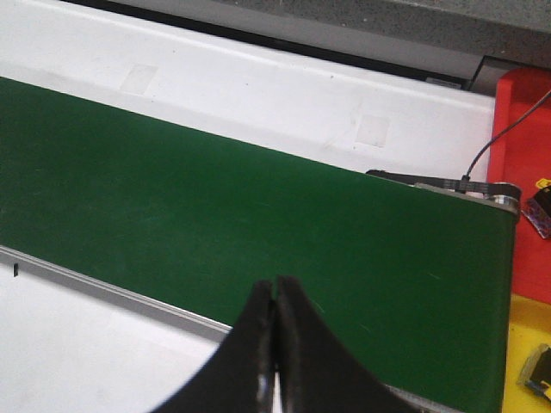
[request] How far is the red plastic tray at (521, 155) from where the fingertips are? Use inches.
[reply] about 15.6 inches
